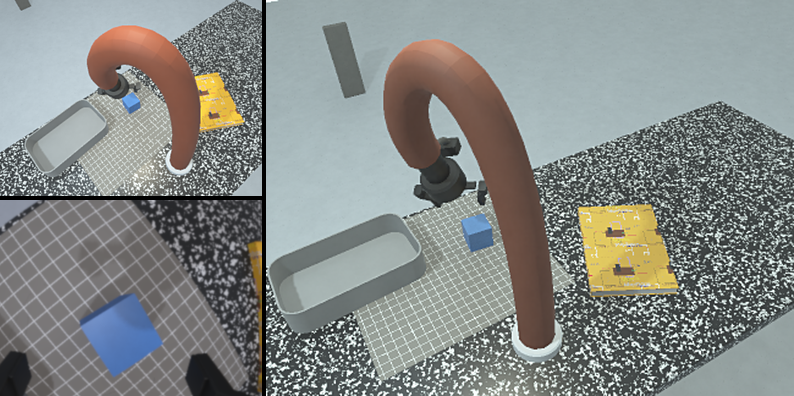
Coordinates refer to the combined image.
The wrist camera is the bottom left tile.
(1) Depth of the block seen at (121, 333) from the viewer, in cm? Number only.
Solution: 16.4
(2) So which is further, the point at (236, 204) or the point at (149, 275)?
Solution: point at (236, 204)
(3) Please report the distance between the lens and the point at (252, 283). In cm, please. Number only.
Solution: 27.4
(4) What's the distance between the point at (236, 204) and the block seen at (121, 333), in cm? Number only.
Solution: 27.3
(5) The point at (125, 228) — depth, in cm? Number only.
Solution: 22.1
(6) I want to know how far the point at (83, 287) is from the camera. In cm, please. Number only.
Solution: 20.8
